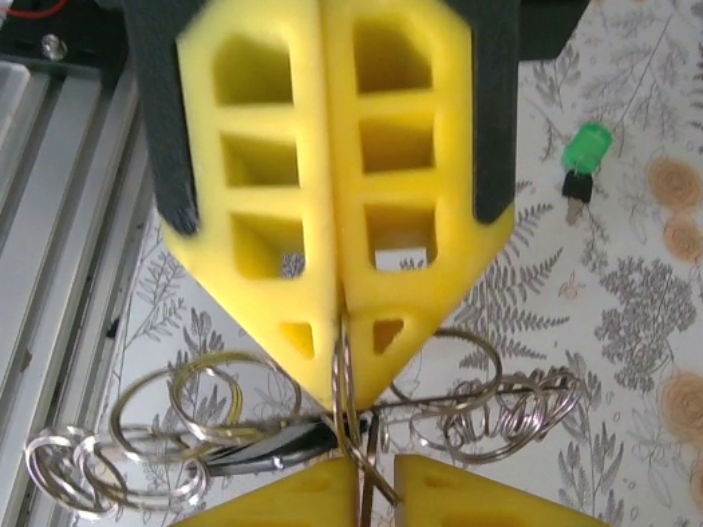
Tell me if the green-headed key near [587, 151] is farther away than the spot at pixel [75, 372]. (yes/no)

Yes

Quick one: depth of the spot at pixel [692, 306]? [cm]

30.1 cm

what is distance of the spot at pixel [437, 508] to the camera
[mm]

69 mm

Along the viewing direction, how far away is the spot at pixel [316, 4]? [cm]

6.8 cm

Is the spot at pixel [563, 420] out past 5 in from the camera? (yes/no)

Yes

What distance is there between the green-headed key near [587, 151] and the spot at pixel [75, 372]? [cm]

31.9 cm

